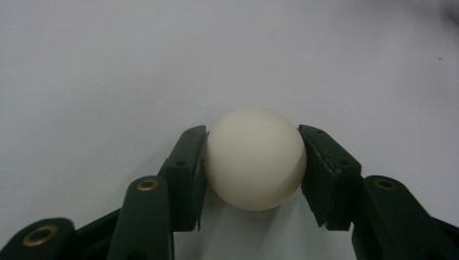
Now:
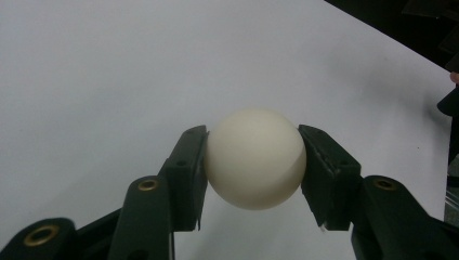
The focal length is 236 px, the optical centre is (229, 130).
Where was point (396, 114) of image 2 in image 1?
[403, 22]
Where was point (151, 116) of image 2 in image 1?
[37, 61]
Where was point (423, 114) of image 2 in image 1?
[441, 18]
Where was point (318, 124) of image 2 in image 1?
[293, 44]
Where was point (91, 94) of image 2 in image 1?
out of view
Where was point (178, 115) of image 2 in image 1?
[81, 55]
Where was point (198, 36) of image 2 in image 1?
out of view
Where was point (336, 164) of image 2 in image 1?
on the gripper
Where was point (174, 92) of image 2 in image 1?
[78, 28]
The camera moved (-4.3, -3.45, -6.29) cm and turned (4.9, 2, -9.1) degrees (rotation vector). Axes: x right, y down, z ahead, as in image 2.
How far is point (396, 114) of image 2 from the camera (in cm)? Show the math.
In image 1: (403, 22)
Lens distortion: small
Without the rotation = (403, 22) rotated by (-4.9, -2, 9.1) degrees = (398, 74)
Parallax in y = 74 - 114 = -40 px
Pixels from centre = 74 - 130 = -56 px
Depth = (focal length * move down - pixels from centre * move ahead) / parallax = (236 * (-3.45) - (-56) * (-6.29)) / (-40) = (-814.2 - 352.24) / (-40) = -1166.44 / (-40) = 29.2 cm
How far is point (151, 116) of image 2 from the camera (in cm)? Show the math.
In image 1: (37, 61)
Lens distortion: small
Without the rotation = (37, 61) rotated by (-4.9, -2, 9.1) degrees = (40, 51)
Parallax in x = 40 - 151 = -111 px
Pixels from centre = 40 - 229 = -189 px
Depth = (focal length * move right - pixels from centre * move ahead) / parallax = (236 * (-4.3) - (-189) * (-6.29)) / (-111) = (-1014.8 - 1188.81) / (-111) = -2203.61 / (-111) = 19.9 cm
